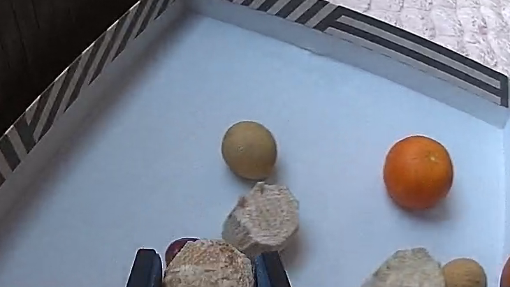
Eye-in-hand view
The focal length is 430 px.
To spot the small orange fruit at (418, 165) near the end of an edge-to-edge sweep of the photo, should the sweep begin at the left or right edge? Left
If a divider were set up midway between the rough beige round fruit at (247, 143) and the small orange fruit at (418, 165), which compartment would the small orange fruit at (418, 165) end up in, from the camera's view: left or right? Right
